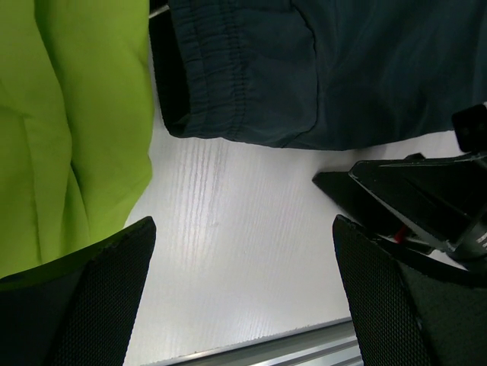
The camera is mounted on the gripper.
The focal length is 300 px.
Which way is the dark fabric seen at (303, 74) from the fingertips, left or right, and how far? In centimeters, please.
4.1 cm to the right or so.
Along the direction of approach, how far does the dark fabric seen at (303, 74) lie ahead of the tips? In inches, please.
About 4.0 in.
